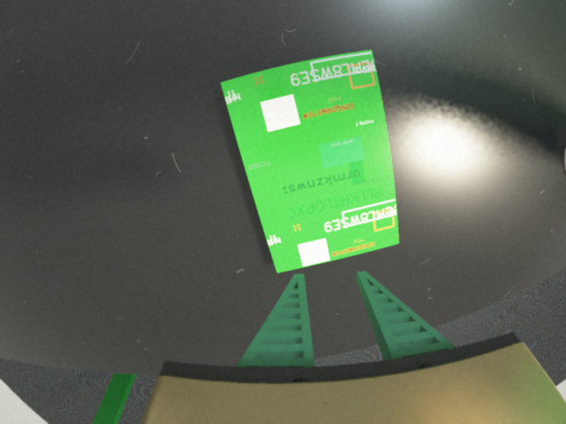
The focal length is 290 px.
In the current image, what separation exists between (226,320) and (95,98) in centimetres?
27.3

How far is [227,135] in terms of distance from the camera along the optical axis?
9.09 inches

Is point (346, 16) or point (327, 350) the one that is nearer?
point (346, 16)

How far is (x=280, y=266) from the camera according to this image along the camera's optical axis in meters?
0.27

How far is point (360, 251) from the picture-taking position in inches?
10.28

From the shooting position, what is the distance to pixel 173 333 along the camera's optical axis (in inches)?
12.65

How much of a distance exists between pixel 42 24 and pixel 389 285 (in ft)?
1.55

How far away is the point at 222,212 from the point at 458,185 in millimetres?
235

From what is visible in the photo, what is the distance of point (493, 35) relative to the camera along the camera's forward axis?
0.19m

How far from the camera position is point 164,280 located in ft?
0.94

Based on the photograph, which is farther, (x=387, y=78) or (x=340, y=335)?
(x=340, y=335)

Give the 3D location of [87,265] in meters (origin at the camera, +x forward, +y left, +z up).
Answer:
(0.281, 0.231, -0.063)

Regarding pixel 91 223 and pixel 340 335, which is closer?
pixel 91 223

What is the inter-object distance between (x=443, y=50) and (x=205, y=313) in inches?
14.40

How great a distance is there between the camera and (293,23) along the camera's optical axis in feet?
0.64

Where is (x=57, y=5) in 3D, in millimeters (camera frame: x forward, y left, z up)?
(167, 224, 205)

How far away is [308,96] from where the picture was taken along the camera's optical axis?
0.21 m

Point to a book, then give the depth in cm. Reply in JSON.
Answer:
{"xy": [317, 157], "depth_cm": 22.6}
